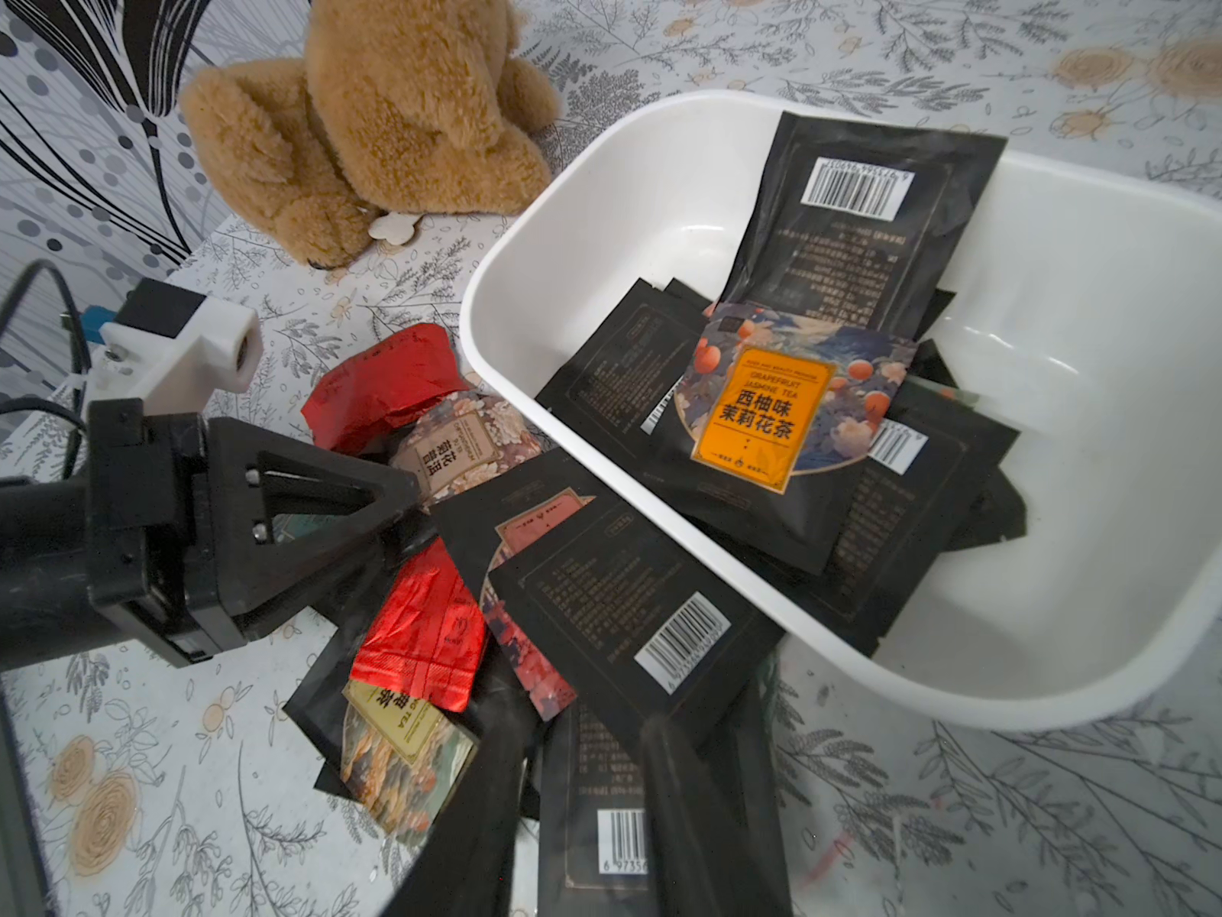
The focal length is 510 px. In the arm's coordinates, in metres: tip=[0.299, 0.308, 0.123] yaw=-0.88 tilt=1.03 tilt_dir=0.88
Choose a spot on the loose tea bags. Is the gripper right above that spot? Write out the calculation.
Loose tea bags: at (632, 620)
Where the gripper would land: (671, 770)
Gap right in the picture ≈ -0.005 m
Gap up in the picture ≈ 0.042 m
Picture right, in the arm's axes = (cos(yaw), sin(yaw)) = (cos(-0.88), sin(-0.88)) = (0.637, -0.771)
Picture up, in the arm's axes = (-sin(yaw), cos(yaw)) = (0.771, 0.637)
Move = gap right × picture right + gap up × picture up = -0.005 × (0.637, -0.771) + 0.042 × (0.771, 0.637) = (0.029, 0.031) m
New position = tip + move = (0.299, 0.308) + (0.029, 0.031) = (0.328, 0.339) m
Distance to move = √(0.029² + 0.031²) = 0.042 m
Lined up (within 0.02 m)? 0.042 ≥ 0.02, so no
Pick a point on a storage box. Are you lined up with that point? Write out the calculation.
Storage box: at (1163, 491)
Where the gripper would land: (671, 770)
Gap right in the picture ≈ 0.152 m
Gap up in the picture ≈ 0.064 m
Picture right, in the arm's axes = (cos(yaw), sin(yaw)) = (cos(-0.88), sin(-0.88)) = (0.637, -0.771)
Picture up, in the arm's axes = (-sin(yaw), cos(yaw)) = (0.771, 0.637)
Move = gap right × picture right + gap up × picture up = 0.152 × (0.637, -0.771) + 0.064 × (0.771, 0.637) = (0.146, -0.076) m
New position = tip + move = (0.299, 0.308) + (0.146, -0.076) = (0.445, 0.232) m
Distance to move = √(0.146² + (-0.076)²) = 0.165 m
Lined up (within 0.02 m)? 0.165 ≥ 0.02, so no
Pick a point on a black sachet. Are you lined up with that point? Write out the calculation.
Black sachet: at (604, 841)
Where the gripper would land: (671, 770)
Gap right in the picture ≈ -0.020 m
Gap up in the picture ≈ -0.020 m
Picture right, in the arm's axes = (cos(yaw), sin(yaw)) = (cos(-0.88), sin(-0.88)) = (0.637, -0.771)
Picture up, in the arm's axes = (-sin(yaw), cos(yaw)) = (0.771, 0.637)
Move = gap right × picture right + gap up × picture up = -0.020 × (0.637, -0.771) + (-0.020) × (0.771, 0.637) = (-0.028, 0.003) m
New position = tip + move = (0.299, 0.308) + (-0.028, 0.003) = (0.271, 0.311) m
Distance to move = √((-0.028)² + 0.003²) = 0.028 m
Lined up (within 0.02 m)? 0.028 ≥ 0.02, so no
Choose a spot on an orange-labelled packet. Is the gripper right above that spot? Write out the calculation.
Orange-labelled packet: at (758, 421)
Where the gripper would land: (671, 770)
Gap right in the picture ≈ 0.047 m
Gap up in the picture ≈ 0.105 m
Picture right, in the arm's axes = (cos(yaw), sin(yaw)) = (cos(-0.88), sin(-0.88)) = (0.637, -0.771)
Picture up, in the arm's axes = (-sin(yaw), cos(yaw)) = (0.771, 0.637)
Move = gap right × picture right + gap up × picture up = 0.047 × (0.637, -0.771) + 0.105 × (0.771, 0.637) = (0.111, 0.031) m
New position = tip + move = (0.299, 0.308) + (0.111, 0.031) = (0.410, 0.339) m
Distance to move = √(0.111² + 0.031²) = 0.115 m
Lined up (within 0.02 m)? 0.115 ≥ 0.02, so no
